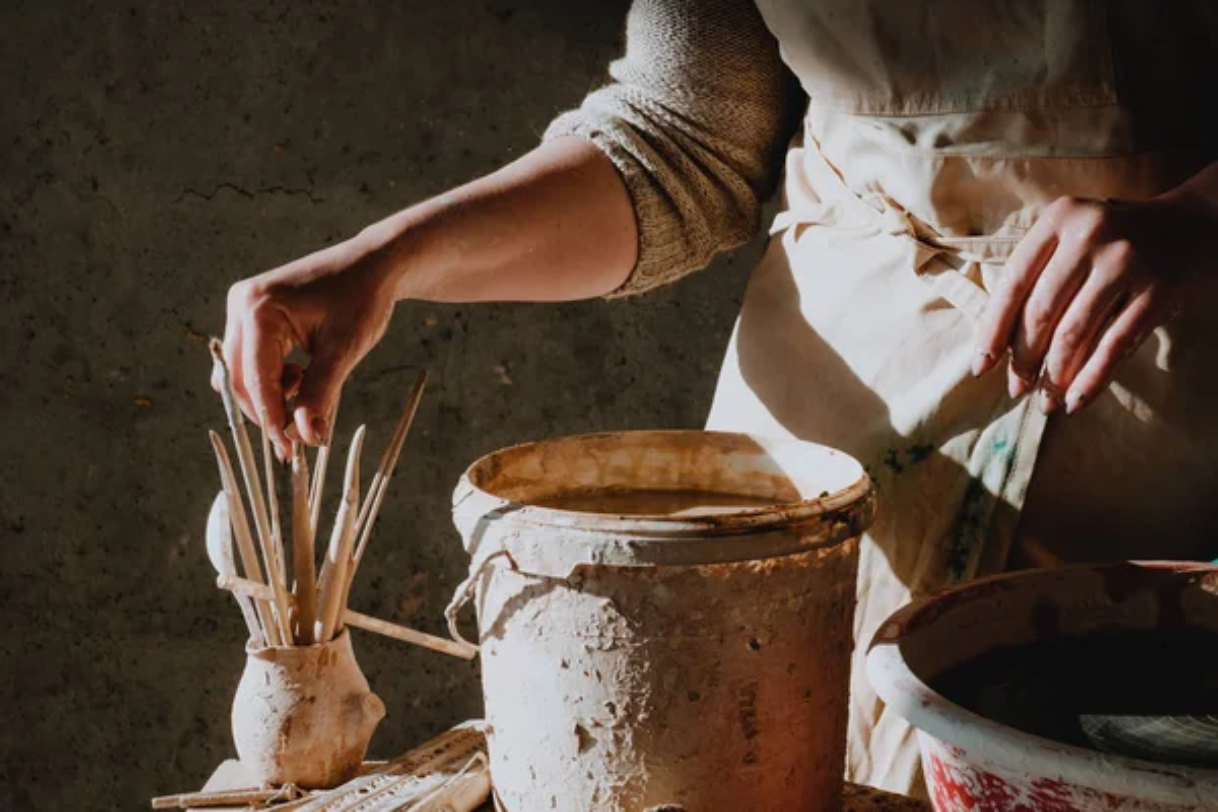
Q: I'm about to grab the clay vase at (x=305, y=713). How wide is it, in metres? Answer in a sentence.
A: Edge to edge, the clay vase at (x=305, y=713) spans 0.10 m.
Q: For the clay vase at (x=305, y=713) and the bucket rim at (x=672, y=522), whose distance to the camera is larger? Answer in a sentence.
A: In terms of distance to the camera, between the clay vase at (x=305, y=713) and the bucket rim at (x=672, y=522) the larger belongs to the clay vase.
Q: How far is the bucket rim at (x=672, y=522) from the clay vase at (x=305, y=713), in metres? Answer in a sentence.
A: The actual distance between the bucket rim at (x=672, y=522) and the clay vase at (x=305, y=713) is close to 0.39 m.
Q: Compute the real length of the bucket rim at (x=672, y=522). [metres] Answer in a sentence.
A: Taking its longest dimension, the bucket rim at (x=672, y=522) measures about 0.26 m.
